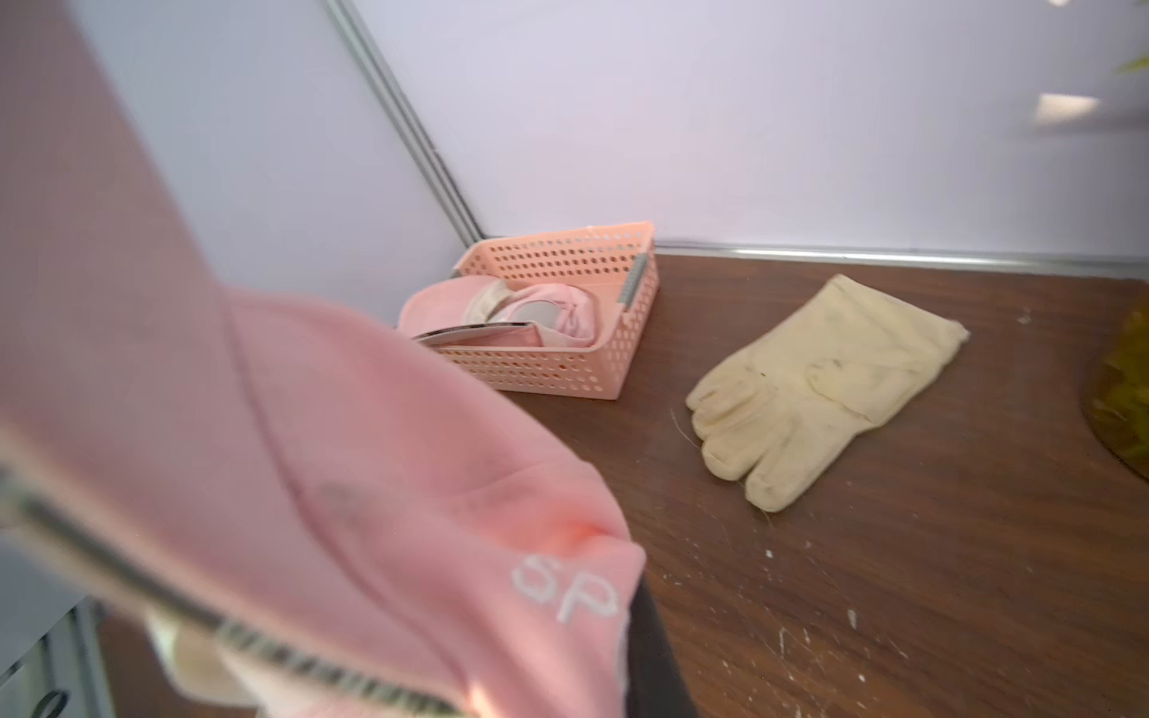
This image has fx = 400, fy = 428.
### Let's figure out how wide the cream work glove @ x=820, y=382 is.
My estimate is 0.124 m.

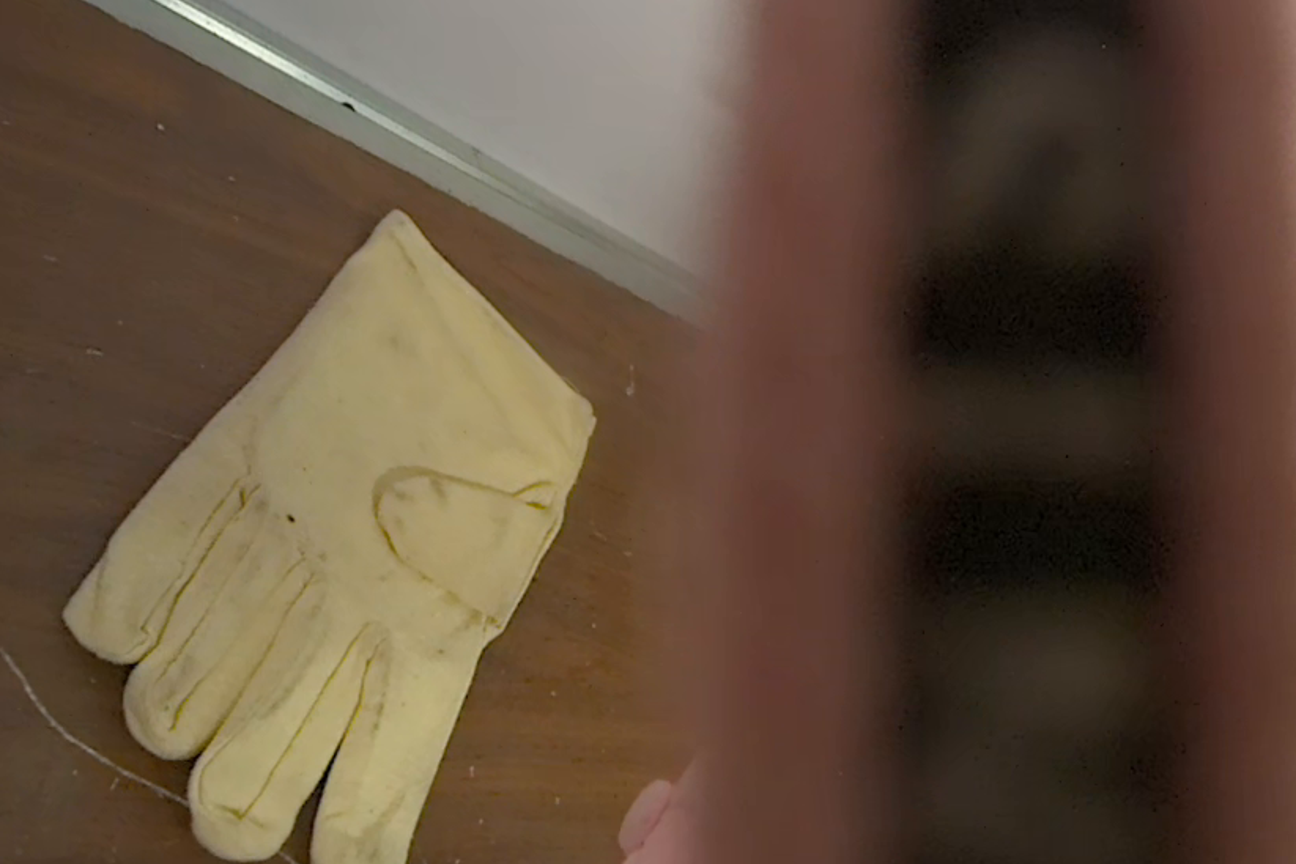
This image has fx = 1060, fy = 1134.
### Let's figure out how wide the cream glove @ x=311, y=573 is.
My estimate is 0.128 m.

